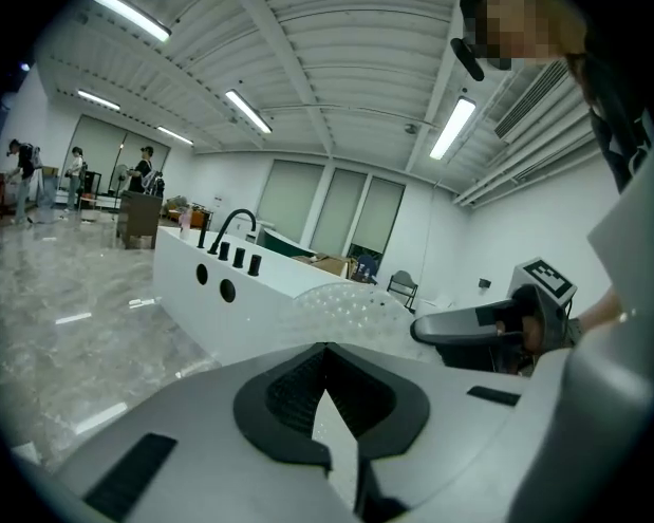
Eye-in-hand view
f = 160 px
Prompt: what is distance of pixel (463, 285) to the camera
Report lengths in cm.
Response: 251.6 centimetres

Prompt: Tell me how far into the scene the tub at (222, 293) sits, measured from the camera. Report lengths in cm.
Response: 65.8 centimetres

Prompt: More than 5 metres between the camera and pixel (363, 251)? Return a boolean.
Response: false

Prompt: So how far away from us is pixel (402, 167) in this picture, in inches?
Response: 115.2 inches

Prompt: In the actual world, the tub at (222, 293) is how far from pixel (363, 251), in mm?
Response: 3213 millimetres

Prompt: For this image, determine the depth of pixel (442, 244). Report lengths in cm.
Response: 299.3 centimetres

